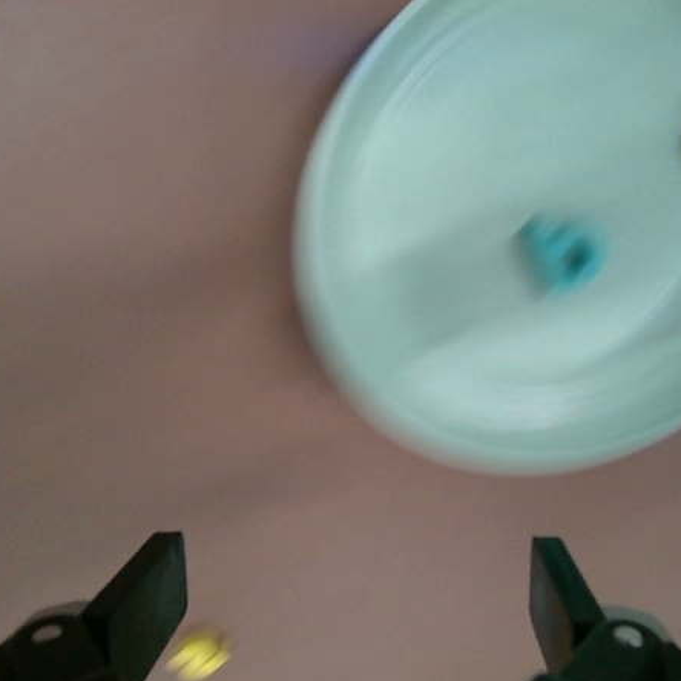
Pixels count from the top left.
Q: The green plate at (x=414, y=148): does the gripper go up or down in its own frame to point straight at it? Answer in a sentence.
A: For pointing at the green plate at (x=414, y=148), the required vertical shift in the gripper's own frame is up.
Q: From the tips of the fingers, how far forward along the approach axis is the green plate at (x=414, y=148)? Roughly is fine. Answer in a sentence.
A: Depth-wise, along the approach, the green plate at (x=414, y=148) lies in front of the fingers by 0.06m.
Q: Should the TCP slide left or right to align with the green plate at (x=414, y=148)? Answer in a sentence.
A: The green plate at (x=414, y=148) lies to the gripper's right.
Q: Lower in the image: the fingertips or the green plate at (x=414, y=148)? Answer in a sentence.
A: In the image, the fingertips appear lower than the green plate at (x=414, y=148).
